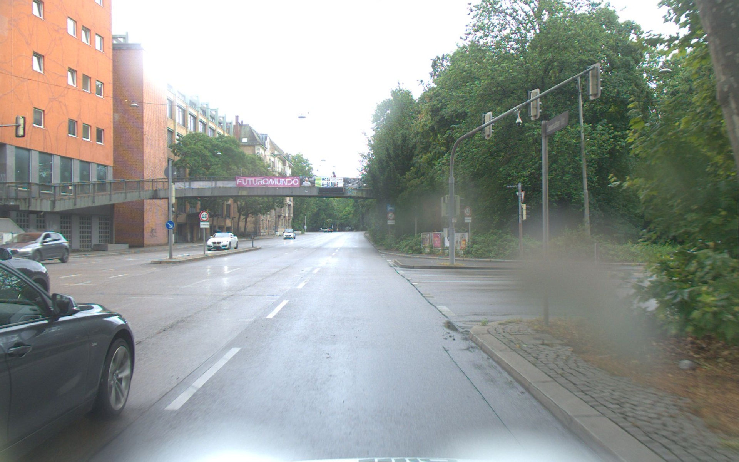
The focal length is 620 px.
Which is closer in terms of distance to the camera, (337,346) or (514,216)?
(337,346)

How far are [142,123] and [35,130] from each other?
16890mm

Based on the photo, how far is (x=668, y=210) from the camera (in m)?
9.00

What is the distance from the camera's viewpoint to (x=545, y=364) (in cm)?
679

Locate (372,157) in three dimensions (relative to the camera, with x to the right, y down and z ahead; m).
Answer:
(-0.30, -6.03, 56.60)

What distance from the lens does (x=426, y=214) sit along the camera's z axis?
4649 centimetres

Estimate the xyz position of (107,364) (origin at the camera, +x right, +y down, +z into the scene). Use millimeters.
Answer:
(-2047, 1004, 4757)

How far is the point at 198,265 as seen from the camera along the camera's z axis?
26737mm

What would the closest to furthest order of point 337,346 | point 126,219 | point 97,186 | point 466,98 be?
point 337,346 → point 466,98 → point 97,186 → point 126,219

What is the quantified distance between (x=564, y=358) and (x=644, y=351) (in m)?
1.09

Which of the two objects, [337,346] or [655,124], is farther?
[655,124]

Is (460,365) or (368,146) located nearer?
(460,365)

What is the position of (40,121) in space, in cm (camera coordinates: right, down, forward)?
(-2535, -760, 4709)

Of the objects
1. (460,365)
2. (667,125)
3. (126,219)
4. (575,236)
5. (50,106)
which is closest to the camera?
(460,365)

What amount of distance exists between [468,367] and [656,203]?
4177 mm

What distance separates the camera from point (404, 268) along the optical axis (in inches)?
1037

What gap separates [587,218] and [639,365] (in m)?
33.0

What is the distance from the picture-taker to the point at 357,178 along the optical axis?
6043cm

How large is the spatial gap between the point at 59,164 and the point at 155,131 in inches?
686

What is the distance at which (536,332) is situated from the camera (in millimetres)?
8920

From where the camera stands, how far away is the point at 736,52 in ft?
27.3

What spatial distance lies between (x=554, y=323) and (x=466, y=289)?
7620mm

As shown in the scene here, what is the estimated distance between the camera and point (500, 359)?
24.5 feet
